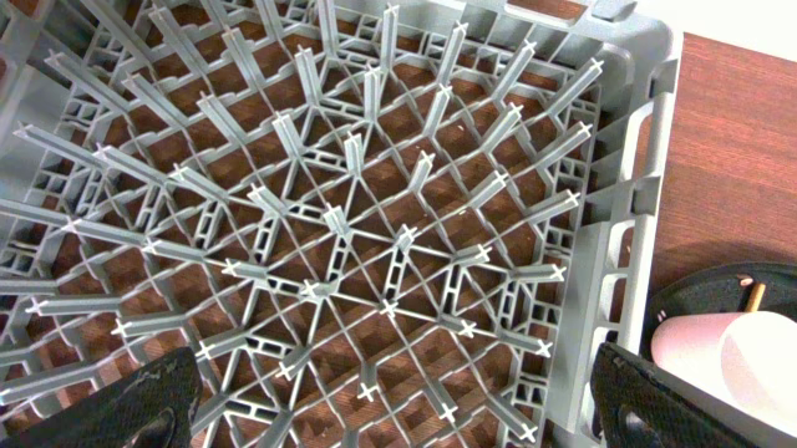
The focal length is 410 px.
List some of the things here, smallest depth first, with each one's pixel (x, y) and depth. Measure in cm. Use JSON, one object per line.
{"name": "pink cup", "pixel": [747, 361], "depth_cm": 28.1}
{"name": "gray plastic dish rack", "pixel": [426, 222], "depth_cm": 36.2}
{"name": "black plate", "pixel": [717, 289], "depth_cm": 37.2}

